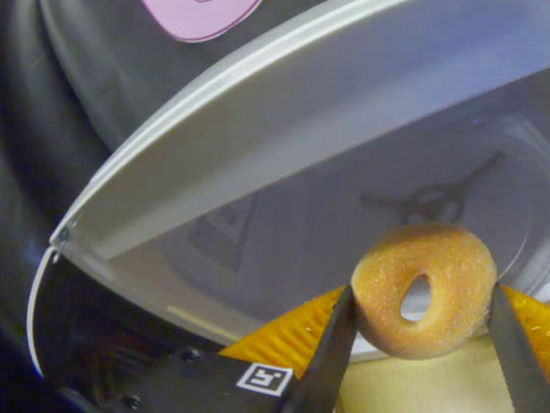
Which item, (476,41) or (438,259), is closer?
(476,41)

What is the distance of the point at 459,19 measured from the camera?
0.04m

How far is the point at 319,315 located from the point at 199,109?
0.10 metres

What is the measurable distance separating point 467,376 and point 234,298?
0.18 m

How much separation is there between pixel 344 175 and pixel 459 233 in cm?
24.1

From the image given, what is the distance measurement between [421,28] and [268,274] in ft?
0.78

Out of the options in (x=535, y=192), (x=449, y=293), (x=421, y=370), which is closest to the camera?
(x=449, y=293)

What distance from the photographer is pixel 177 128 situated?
3.20 inches

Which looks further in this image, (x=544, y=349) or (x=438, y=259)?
(x=438, y=259)

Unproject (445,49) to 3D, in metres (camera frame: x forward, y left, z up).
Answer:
(0.050, -0.033, 0.037)

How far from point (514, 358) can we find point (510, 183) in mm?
197

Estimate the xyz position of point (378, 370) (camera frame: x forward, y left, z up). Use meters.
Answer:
(0.235, -0.070, -0.166)

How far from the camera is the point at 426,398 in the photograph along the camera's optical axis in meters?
0.19

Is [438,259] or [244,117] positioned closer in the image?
[244,117]

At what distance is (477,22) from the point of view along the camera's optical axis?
1.71 inches

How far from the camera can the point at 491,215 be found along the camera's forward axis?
0.663ft

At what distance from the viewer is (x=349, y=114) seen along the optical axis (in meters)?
0.07

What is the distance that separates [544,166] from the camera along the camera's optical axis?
0.625 ft

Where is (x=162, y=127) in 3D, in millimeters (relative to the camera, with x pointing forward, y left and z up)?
(84, 34, 22)

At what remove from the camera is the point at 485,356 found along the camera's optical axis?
0.18m

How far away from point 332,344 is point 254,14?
485 millimetres

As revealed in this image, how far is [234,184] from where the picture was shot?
0.09m

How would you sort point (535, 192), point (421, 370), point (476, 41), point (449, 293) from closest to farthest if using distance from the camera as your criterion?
1. point (476, 41)
2. point (449, 293)
3. point (535, 192)
4. point (421, 370)
